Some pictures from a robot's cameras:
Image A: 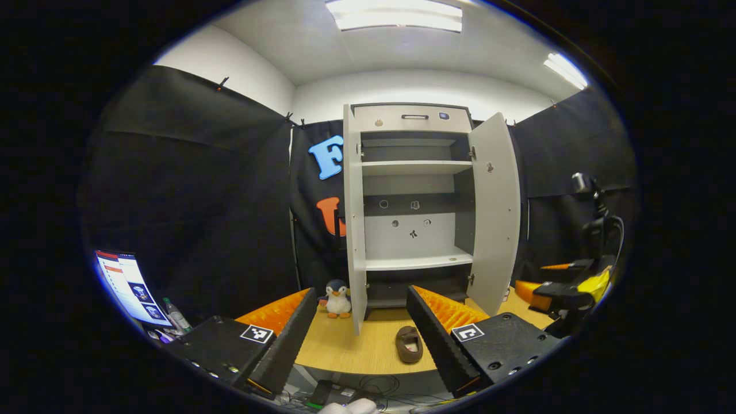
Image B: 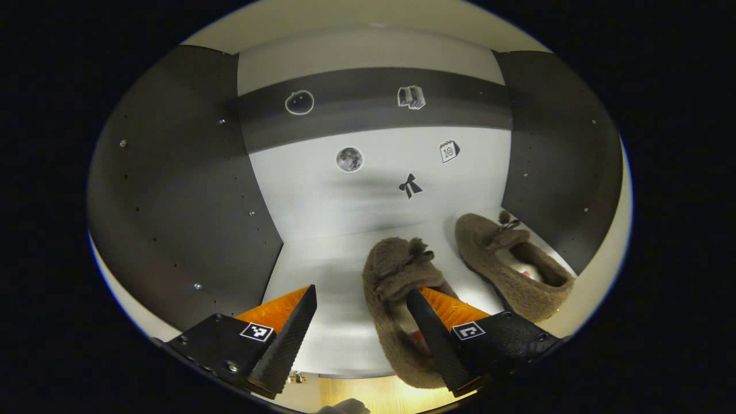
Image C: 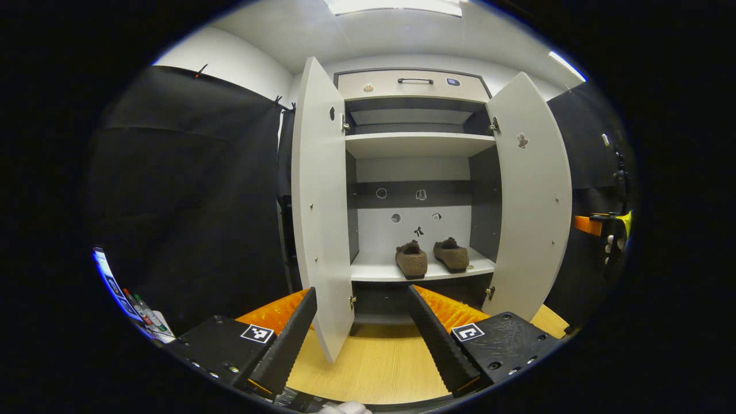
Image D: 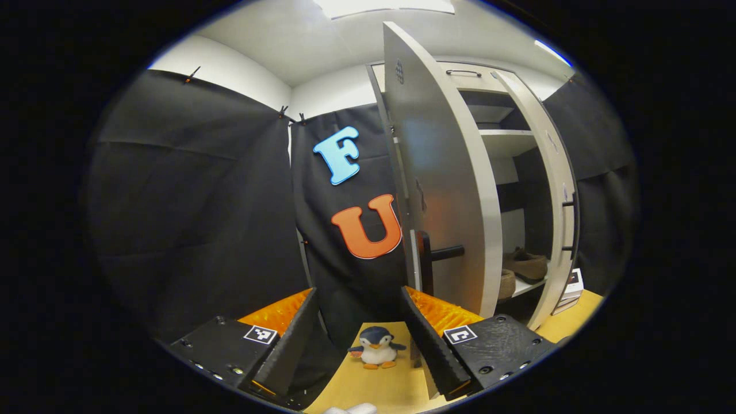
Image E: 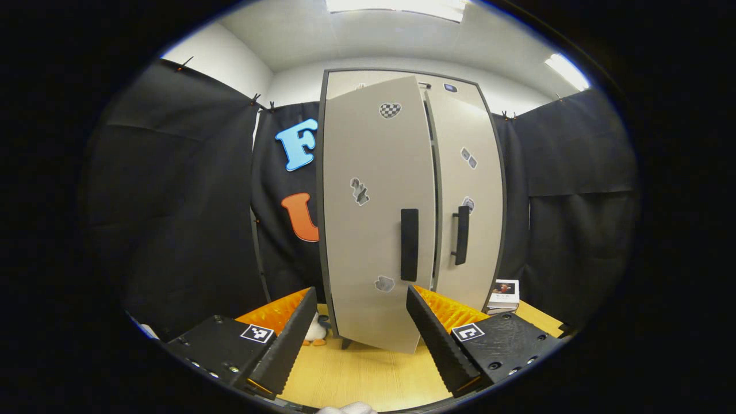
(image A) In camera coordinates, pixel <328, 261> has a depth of 1.148m.
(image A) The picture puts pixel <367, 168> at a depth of 0.694m.
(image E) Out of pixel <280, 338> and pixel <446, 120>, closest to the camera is pixel <280, 338>.
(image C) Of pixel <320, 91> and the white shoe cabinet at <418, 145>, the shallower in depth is pixel <320, 91>.
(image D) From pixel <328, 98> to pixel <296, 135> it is 0.647m.
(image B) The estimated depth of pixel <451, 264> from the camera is 0.241m.
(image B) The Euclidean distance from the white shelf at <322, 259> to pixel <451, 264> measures 0.205m.
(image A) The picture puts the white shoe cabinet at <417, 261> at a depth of 0.690m.
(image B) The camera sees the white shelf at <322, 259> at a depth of 0.287m.
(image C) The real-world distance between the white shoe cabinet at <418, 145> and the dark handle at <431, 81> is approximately 0.239m.
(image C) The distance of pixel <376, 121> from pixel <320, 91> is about 0.403m.
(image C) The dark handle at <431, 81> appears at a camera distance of 0.391m.
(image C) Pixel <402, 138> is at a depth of 0.448m.
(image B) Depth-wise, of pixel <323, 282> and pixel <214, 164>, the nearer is pixel <214, 164>.
